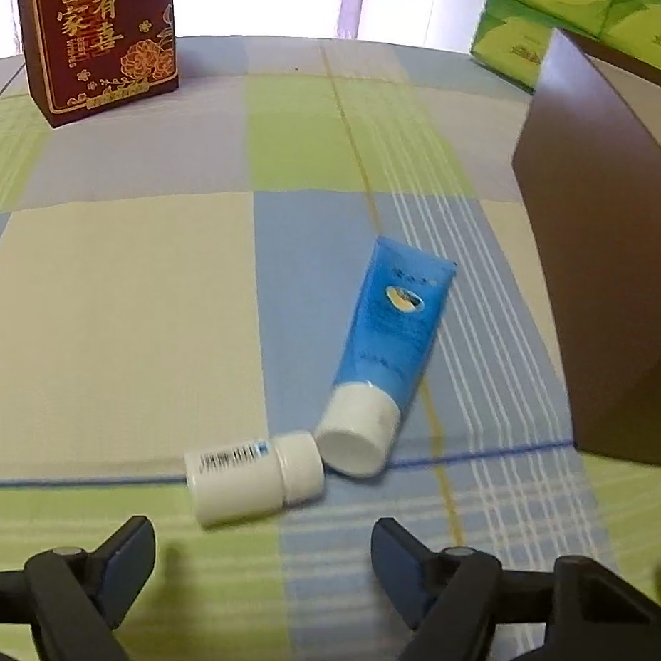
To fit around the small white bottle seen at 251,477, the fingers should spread 2.7 cm.
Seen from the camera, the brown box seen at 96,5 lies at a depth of 25.6 cm.
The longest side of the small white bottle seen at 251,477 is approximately 4.6 cm.
